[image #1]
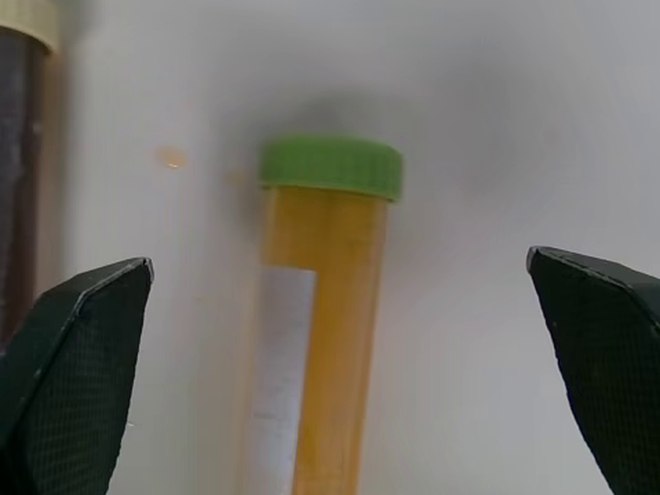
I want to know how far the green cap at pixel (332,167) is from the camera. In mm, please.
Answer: ~123 millimetres
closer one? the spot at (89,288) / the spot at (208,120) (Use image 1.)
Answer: the spot at (89,288)
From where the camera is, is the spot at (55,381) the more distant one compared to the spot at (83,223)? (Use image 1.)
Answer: no
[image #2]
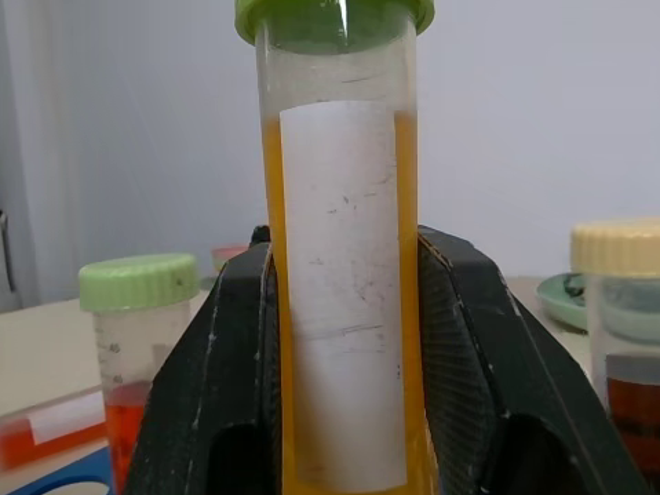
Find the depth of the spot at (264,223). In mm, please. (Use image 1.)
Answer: ~147 millimetres
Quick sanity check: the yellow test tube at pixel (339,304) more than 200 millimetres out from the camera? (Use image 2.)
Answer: no
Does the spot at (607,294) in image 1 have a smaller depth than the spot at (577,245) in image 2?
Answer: yes
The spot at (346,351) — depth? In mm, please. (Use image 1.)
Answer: ~130 millimetres
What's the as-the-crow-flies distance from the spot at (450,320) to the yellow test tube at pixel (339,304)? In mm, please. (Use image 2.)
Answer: ~16 millimetres
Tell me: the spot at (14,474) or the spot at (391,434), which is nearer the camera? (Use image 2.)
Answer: the spot at (391,434)
